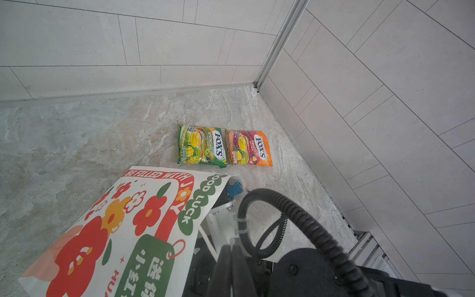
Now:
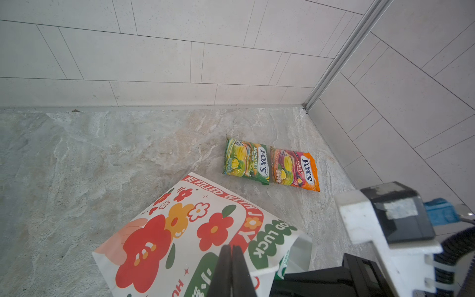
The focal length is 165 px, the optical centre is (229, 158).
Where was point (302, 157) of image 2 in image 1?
[255, 136]
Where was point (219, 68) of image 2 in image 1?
[159, 47]
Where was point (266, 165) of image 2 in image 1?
[221, 149]
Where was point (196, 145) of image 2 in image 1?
[144, 137]
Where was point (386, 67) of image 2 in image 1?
[319, 44]
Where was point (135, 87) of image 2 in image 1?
[51, 74]
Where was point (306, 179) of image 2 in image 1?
[260, 156]
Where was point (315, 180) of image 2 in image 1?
[268, 155]
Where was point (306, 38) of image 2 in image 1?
[248, 14]
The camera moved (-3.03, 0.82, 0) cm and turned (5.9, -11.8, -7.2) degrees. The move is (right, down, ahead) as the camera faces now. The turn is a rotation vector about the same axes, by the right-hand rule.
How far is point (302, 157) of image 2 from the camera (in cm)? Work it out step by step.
Match in image 1: (255, 136)
Lens distortion: small
Corrected for the turn = (255, 136) rotated by (-5.9, 11.8, 7.2) degrees = (293, 158)
Parallax in x = 293 - 302 = -9 px, too small to triangulate
Depth by eye ≈ 55.6 cm
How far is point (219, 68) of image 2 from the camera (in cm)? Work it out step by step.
Match in image 1: (159, 47)
Lens distortion: small, but non-square pixels can throw off triangulation
Depth by eye ≈ 55.3 cm
